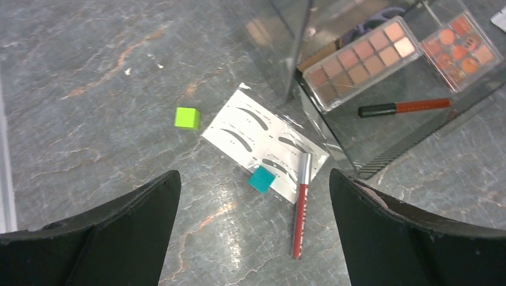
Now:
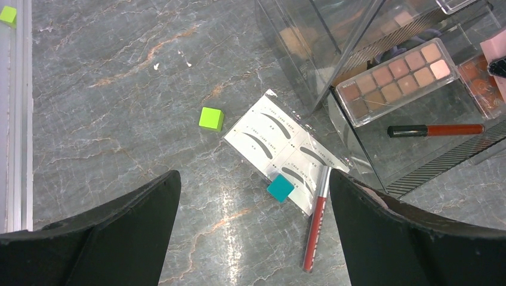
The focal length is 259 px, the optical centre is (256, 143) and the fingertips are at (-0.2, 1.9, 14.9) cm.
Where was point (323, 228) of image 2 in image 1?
[309, 214]
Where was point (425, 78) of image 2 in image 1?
[391, 57]
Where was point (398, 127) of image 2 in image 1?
[368, 107]
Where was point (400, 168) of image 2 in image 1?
[378, 147]
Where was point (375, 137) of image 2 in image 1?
[351, 119]
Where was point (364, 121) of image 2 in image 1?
[334, 105]
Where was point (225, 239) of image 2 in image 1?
[213, 236]
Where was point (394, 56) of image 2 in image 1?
[358, 37]
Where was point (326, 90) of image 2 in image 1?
[292, 78]
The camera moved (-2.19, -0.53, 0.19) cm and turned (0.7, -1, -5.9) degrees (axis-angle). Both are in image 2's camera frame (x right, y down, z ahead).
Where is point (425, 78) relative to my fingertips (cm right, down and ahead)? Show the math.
In image 1: (391, 57)
Lens distortion: small
Corrected for the turn = (391, 57) rotated by (-0.7, 1, 5.9) degrees = (404, 74)
Disparity in x = 404 - 425 = -21 px
Pixels from centre = 404 - 256 = 148 px
Depth = (focal length · move right - pixels from centre · move ahead) / disparity = (259 · (-2.19) - 148 · 0.19) / (-21) = (-567.21 - 28.12) / (-21) = -595.33 / (-21) = 28.3 cm
Right of the camera ≈ 18.7 cm
Down from the camera ≈ -7.2 cm
From the fingertips = (right, down, depth) - fingertips = (18.7, -7.2, 28.3) - (-0.2, 1.9, 14.9) = (18.9, -9.1, 13.4) cm
If I closed now, would that point be between the fingertips? no
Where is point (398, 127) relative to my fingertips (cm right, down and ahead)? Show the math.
In image 1: (368, 107)
Lens distortion: small
Corrected for the turn = (368, 107) rotated by (-0.7, 1, 5.9) degrees = (376, 122)
Disparity in x = 376 - 398 = -22 px
Pixels from centre = 376 - 256 = 120 px
Depth = (focal length · move right - pixels from centre · move ahead) / disparity = (259 · (-2.19) - 120 · 0.19) / (-22) = (-567.21 - 22.8) / (-22) = -590.01 / (-22) = 26.8 cm
Right of the camera = (x - centre x) · depth / focal length = (398 - 256) · 26.8 / 259 = 14.7 cm
Down from the camera = (y - centre y) · depth / focal length = (127 - 143) · 26.8 / 259 = -1.7 cm
From the fingertips = (right, down, depth) - fingertips = (14.7, -1.7, 26.8) - (-0.2, 1.9, 14.9) = (14.9, -3.6, 11.9) cm
If I closed now, would that point be between the fingertips? no
